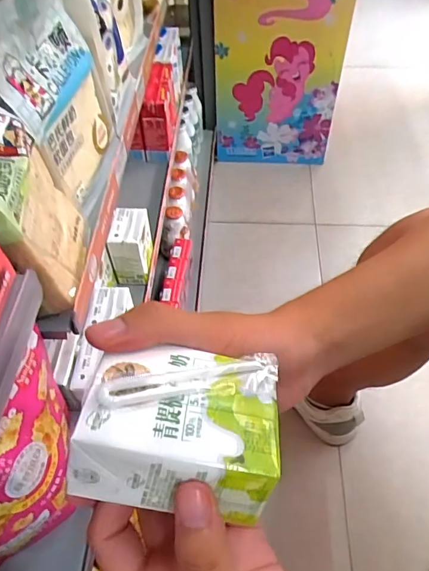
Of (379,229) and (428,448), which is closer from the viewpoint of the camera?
(428,448)

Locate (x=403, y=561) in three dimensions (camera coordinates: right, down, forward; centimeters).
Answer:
(30.8, 45.0, 68.5)

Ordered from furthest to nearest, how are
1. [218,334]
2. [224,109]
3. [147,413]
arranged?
1. [224,109]
2. [218,334]
3. [147,413]

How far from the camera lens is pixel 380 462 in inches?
30.61

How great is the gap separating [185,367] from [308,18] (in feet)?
3.647

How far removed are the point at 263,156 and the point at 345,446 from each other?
35.14 inches

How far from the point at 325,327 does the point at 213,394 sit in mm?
98

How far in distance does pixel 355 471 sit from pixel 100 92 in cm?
71.6

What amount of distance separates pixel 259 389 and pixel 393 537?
691mm

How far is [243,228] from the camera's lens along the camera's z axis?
1.195 m

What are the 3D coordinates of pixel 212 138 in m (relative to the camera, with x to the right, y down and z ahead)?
(-0.005, -0.412, 1.295)

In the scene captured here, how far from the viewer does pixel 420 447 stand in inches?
30.76

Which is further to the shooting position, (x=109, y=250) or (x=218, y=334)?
(x=109, y=250)

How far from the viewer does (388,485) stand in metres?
0.758

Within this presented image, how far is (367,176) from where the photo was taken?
4.506ft

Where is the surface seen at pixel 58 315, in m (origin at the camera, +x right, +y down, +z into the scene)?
(-0.124, 0.024, 0.358)

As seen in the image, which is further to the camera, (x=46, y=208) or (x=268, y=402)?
(x=46, y=208)

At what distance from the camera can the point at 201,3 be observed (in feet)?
3.251

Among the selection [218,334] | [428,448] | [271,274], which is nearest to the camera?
[218,334]

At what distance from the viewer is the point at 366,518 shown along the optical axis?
732 mm

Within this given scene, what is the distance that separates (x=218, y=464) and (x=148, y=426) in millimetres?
32

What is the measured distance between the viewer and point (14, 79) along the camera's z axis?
0.344m

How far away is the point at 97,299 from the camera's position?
50.0 centimetres
